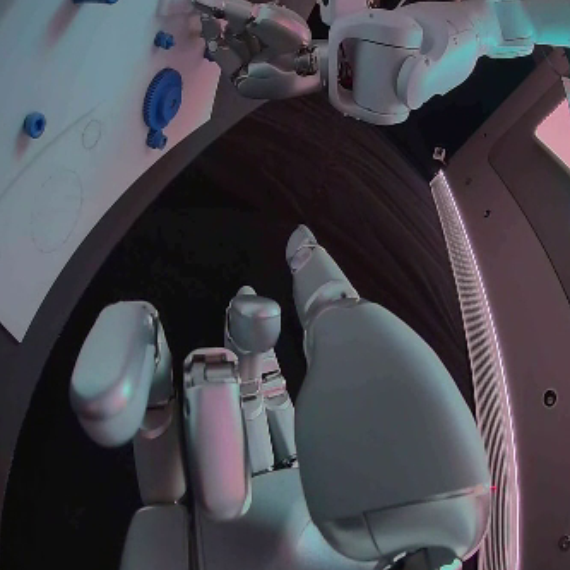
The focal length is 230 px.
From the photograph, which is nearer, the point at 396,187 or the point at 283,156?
the point at 283,156

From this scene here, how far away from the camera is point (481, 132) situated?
2147 millimetres

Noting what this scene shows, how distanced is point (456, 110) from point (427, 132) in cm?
49.3

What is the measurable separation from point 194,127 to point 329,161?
48.32 inches

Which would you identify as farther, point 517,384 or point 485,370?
point 485,370

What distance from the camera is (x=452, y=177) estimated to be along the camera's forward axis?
2.438 m

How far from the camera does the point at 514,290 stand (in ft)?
3.673

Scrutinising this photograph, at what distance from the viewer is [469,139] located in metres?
2.362

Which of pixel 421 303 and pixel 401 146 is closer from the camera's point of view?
pixel 421 303

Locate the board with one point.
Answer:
[11,213]

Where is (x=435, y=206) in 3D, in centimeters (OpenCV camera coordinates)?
(183.0, -85.5, 246.0)

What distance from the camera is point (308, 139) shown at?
4.723ft

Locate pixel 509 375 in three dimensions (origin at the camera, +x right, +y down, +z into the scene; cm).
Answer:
(134.2, 38.3, 91.8)

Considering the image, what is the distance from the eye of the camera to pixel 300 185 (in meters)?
1.122

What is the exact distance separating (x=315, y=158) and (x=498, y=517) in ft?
6.222

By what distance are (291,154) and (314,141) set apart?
1.090ft

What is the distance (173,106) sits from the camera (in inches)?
9.37

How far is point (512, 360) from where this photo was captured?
938mm
